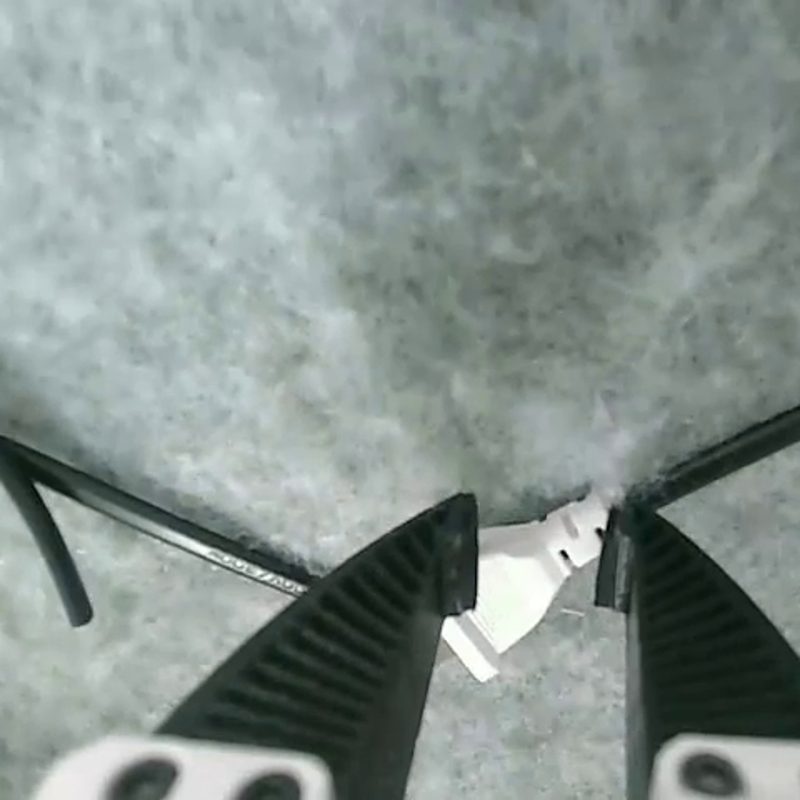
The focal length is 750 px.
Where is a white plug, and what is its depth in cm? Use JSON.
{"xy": [529, 559], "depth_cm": 12.8}
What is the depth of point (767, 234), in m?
0.108
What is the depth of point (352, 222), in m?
0.111
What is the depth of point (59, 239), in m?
0.116
